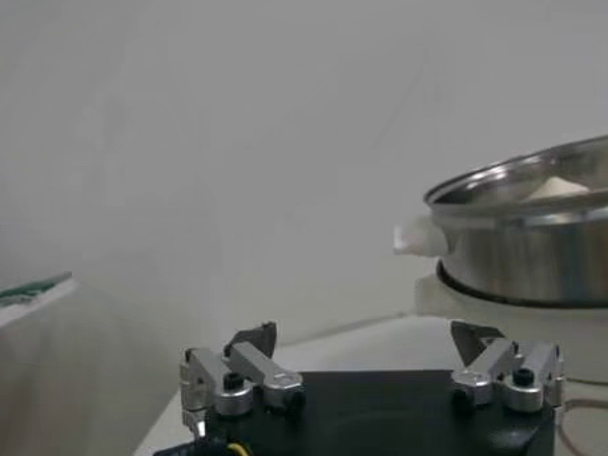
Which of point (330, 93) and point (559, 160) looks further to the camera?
point (330, 93)

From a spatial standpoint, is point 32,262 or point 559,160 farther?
point 32,262

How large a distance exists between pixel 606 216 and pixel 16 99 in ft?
2.673

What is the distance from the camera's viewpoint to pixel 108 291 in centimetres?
76.1

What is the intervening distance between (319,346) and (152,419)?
1.134 feet

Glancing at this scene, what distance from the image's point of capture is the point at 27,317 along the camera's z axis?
786 mm

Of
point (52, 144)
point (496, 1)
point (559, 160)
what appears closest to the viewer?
point (559, 160)

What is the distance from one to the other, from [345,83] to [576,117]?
355mm

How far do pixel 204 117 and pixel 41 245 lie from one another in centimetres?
35.0

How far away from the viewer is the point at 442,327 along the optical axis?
62.4 cm

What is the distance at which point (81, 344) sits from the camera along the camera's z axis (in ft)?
2.574

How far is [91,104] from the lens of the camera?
709 mm

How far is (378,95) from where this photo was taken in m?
0.653

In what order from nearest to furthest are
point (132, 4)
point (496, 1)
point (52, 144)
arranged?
point (496, 1), point (132, 4), point (52, 144)

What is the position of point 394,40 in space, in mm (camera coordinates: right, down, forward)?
(135, -277, 635)

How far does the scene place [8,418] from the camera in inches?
32.48

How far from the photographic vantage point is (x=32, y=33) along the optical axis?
0.701m

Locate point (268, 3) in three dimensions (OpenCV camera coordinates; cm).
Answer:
(-5.2, -33.2, 64.9)

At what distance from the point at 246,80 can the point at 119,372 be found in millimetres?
542

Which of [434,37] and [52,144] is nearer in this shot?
[434,37]

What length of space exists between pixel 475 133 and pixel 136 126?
52.7 centimetres

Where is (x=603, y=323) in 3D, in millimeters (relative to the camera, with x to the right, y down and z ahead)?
(185, 59, 254)

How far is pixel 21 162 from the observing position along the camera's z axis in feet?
2.426
